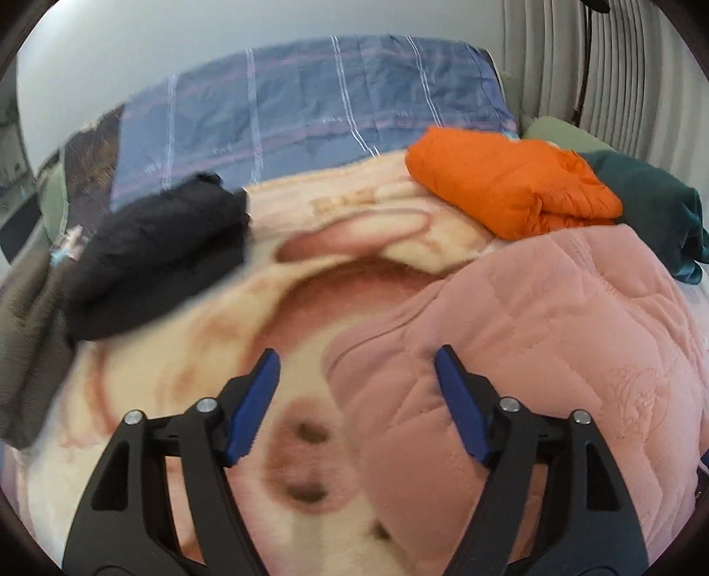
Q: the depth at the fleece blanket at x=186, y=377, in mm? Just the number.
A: 191
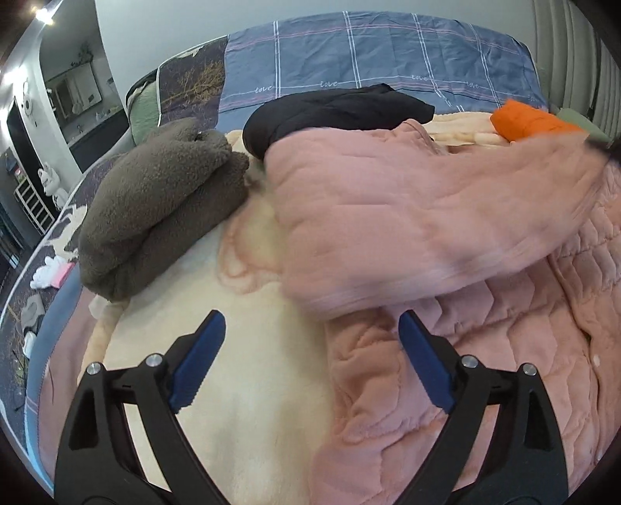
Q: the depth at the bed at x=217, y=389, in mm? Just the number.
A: 134
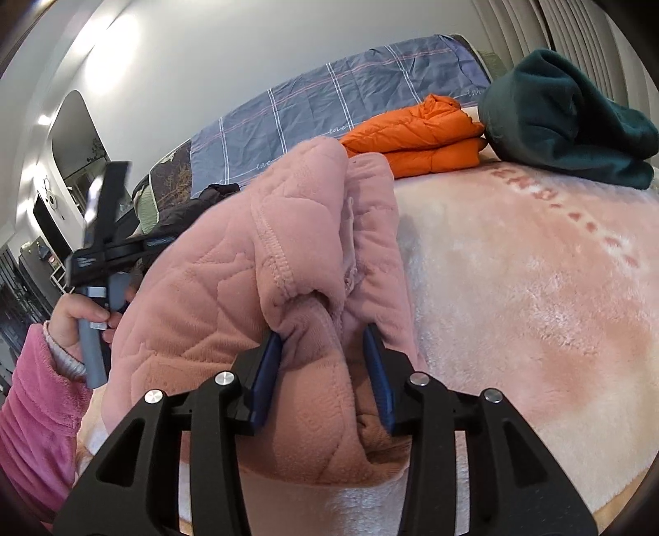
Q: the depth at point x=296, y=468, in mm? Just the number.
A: 69
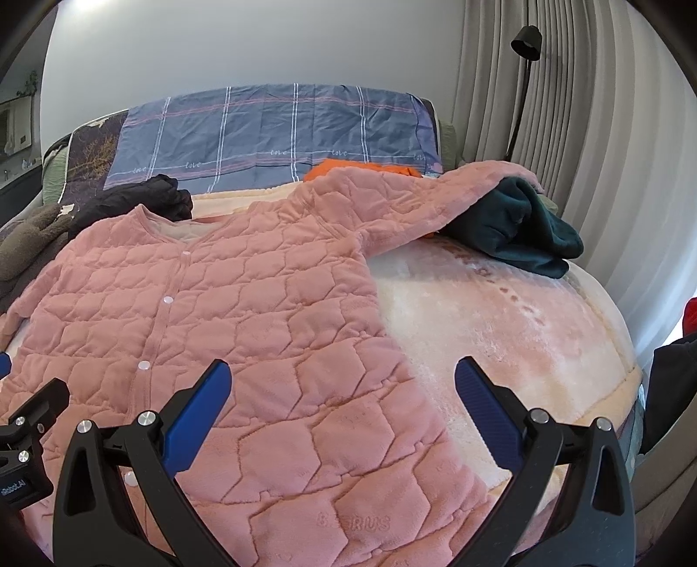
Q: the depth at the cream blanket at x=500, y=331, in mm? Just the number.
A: 262
